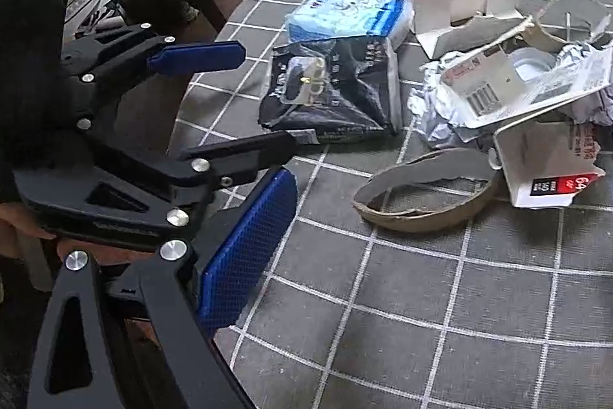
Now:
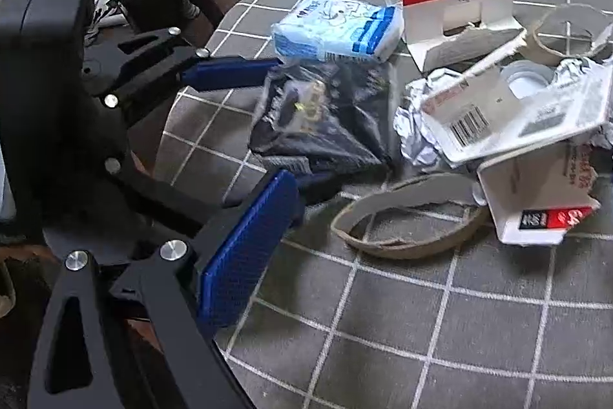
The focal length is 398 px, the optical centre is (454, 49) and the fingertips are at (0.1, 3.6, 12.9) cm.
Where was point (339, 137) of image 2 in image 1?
[342, 108]
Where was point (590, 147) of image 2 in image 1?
[593, 124]
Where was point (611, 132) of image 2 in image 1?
[612, 108]
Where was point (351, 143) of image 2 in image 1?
[354, 113]
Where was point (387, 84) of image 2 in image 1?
[385, 56]
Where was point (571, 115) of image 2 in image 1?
[578, 84]
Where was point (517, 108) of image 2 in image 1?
[525, 87]
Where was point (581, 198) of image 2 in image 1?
[587, 167]
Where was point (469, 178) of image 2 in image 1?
[481, 151]
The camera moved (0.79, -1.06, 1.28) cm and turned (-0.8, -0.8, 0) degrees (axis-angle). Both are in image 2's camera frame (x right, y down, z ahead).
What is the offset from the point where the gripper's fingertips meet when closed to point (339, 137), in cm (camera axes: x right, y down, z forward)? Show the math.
Same point in image 1: (342, 108)
Lens distortion: too large to triangulate
Depth ≈ 17.5 cm
Right of the camera ≈ -5.3 cm
Down from the camera ≈ 4.1 cm
From the fingertips = (right, down, depth) - fingertips = (-5.3, 4.1, 17.5) - (0.1, 3.6, 12.9) = (-5.4, 0.5, 4.6) cm
Between the fingers? no
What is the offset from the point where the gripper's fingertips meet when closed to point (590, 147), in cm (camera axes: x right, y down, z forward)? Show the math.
Same point in image 1: (593, 124)
Lens distortion: too large to triangulate
Depth ≈ 17.2 cm
Right of the camera ≈ 6.3 cm
Down from the camera ≈ 4.5 cm
From the fingertips = (right, down, depth) - fingertips = (6.3, 4.5, 17.2) - (0.1, 3.6, 12.9) = (6.2, 0.9, 4.3) cm
Between the fingers? no
